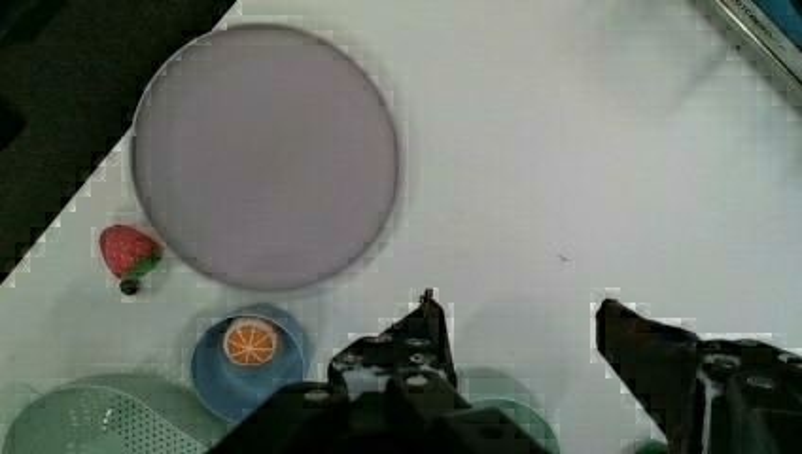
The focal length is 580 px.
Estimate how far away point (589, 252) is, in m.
0.501
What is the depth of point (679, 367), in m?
0.132
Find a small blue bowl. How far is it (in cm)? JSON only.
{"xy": [231, 388], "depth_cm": 48.4}
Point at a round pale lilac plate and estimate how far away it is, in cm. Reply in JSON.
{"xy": [265, 157], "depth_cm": 49.2}
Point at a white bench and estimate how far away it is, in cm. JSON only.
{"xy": [587, 171], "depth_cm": 50.6}
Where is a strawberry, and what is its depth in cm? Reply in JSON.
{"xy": [127, 250], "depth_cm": 47.7}
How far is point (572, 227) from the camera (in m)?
0.503
